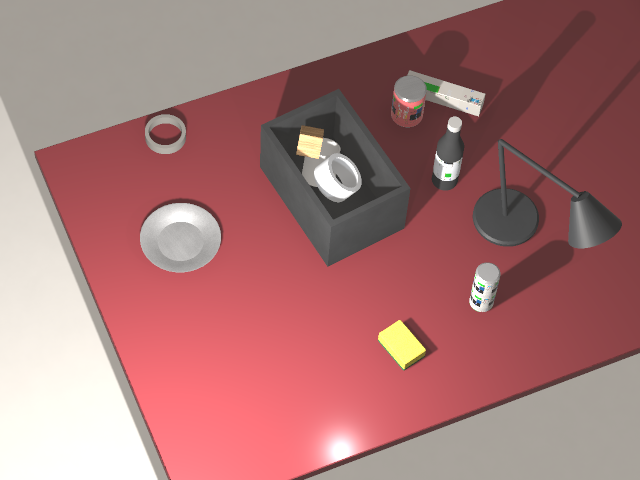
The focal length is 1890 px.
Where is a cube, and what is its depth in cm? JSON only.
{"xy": [310, 142], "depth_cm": 414.6}
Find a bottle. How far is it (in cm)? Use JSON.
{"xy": [448, 156], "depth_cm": 416.6}
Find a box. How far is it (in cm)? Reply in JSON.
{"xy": [452, 94], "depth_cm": 437.1}
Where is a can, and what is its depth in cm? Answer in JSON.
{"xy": [484, 287], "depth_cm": 403.2}
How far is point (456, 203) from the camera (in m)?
4.269
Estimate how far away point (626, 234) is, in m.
4.246
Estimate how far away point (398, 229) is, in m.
4.217
